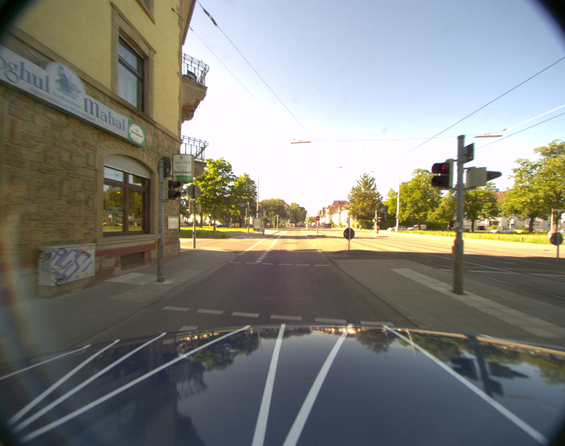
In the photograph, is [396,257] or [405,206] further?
[405,206]

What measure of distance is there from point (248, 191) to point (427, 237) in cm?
3570

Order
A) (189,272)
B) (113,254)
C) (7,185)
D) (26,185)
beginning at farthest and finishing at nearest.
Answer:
(189,272) → (113,254) → (26,185) → (7,185)

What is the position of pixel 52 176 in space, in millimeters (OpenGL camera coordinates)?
(-4936, 1032, -4240)

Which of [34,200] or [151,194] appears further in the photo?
[151,194]

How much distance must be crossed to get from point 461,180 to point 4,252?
28.8ft

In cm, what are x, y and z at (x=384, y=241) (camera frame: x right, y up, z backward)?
(902, -147, -1776)

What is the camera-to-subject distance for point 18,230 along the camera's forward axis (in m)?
3.78

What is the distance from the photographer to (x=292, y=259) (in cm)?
921

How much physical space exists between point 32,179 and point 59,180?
441mm

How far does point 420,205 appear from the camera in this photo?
38.1 meters

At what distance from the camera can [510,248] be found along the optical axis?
15.7 metres

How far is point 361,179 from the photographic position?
6081 centimetres

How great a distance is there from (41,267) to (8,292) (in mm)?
540

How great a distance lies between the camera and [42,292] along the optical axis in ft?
12.8

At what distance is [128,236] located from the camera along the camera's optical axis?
6.36 meters

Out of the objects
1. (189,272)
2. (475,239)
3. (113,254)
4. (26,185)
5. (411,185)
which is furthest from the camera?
(411,185)

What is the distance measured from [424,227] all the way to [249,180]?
155 feet

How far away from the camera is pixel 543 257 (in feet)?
34.4

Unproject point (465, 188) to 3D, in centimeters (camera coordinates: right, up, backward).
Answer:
(370, 75, -404)

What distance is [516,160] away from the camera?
19329 mm

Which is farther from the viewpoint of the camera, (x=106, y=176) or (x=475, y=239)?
(x=475, y=239)

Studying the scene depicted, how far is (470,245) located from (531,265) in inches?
443
